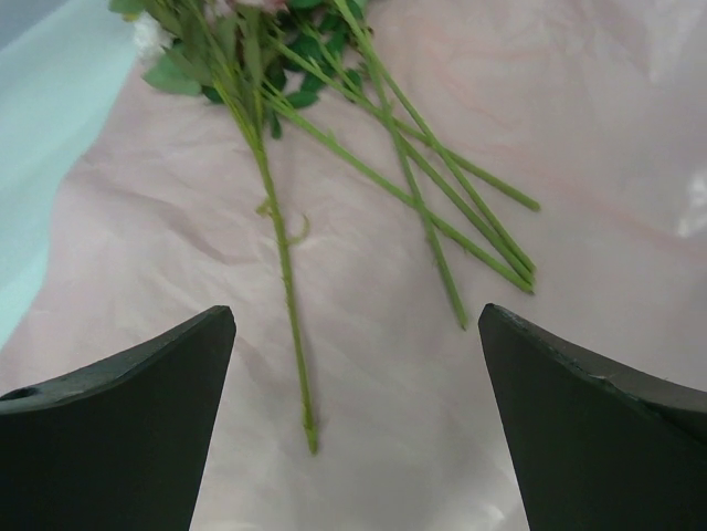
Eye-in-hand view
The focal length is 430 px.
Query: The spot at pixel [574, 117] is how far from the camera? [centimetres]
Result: 29.5
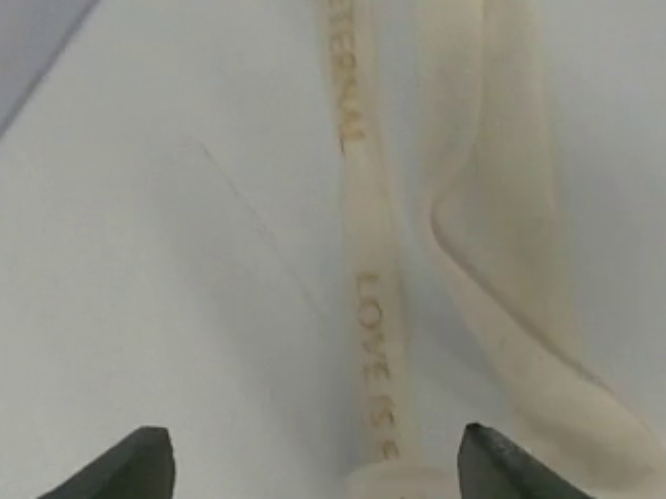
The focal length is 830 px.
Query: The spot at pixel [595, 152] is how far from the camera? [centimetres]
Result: 27.1
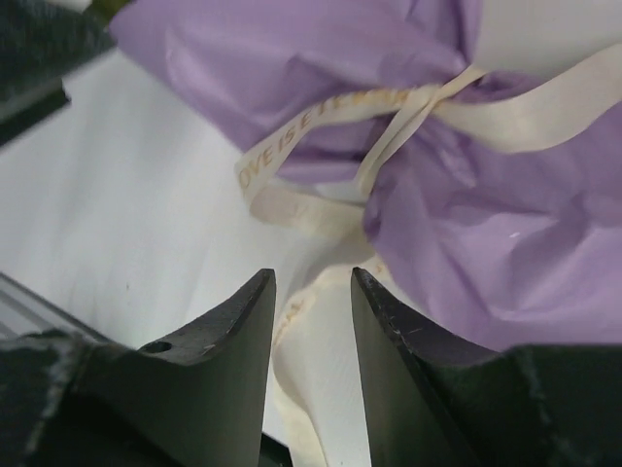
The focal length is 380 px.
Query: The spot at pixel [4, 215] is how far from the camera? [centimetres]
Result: 39.8
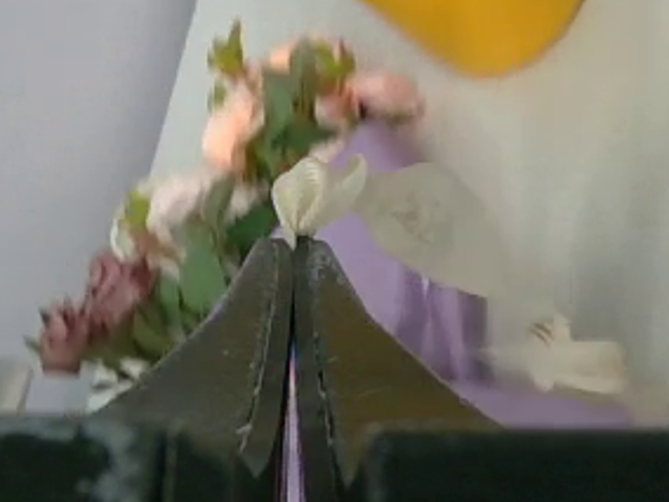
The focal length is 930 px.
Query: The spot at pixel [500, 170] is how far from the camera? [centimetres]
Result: 55.9
